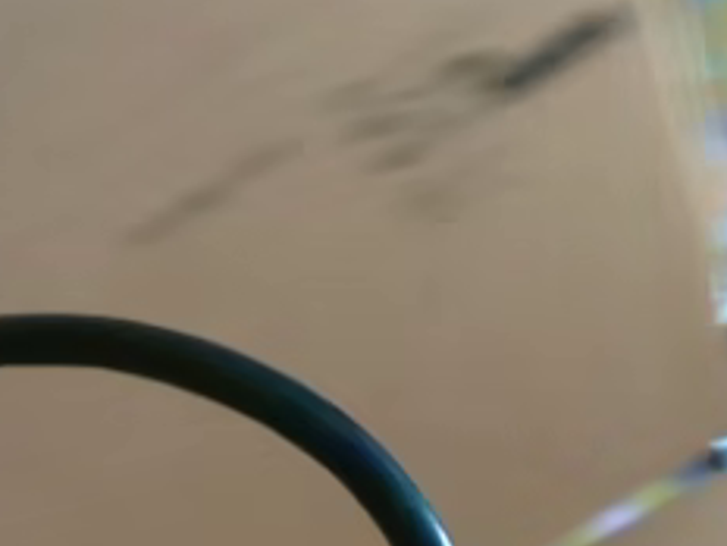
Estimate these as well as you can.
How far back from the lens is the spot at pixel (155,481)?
around 0.588 metres
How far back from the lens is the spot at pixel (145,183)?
around 0.421 metres
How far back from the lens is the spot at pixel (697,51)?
around 1.164 metres
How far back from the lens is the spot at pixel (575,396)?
around 0.715 metres
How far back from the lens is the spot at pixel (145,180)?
around 0.420 metres
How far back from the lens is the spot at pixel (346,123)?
around 0.437 metres
